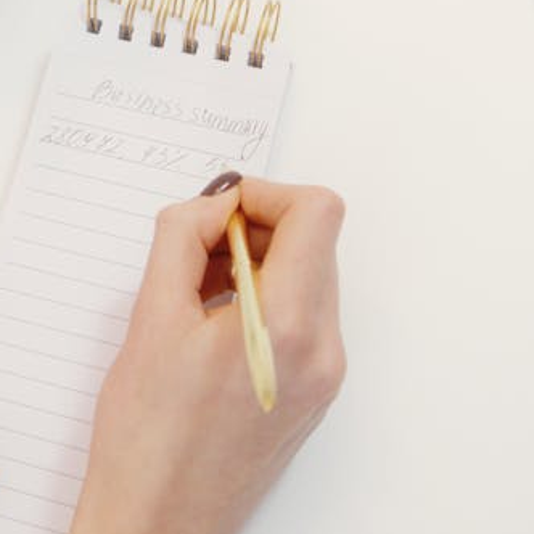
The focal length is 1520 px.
The gold pen at pixel x=251, y=316 or the spiral notepad at pixel x=92, y=242, which one's closer?

gold pen

